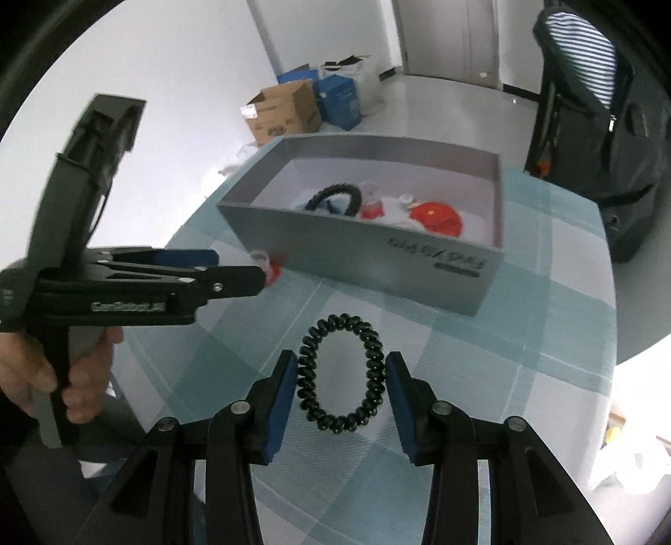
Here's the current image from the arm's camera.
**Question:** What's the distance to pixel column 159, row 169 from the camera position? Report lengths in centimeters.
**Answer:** 71.2 centimeters

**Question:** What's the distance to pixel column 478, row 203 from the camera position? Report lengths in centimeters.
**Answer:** 17.6 centimeters

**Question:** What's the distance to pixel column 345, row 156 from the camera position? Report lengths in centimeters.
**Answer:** 19.8 centimeters

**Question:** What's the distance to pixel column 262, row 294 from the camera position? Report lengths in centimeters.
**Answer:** 18.9 centimeters

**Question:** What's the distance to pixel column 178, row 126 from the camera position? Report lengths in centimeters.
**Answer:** 68.7 centimeters

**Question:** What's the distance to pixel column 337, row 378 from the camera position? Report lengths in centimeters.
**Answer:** 14.5 centimeters

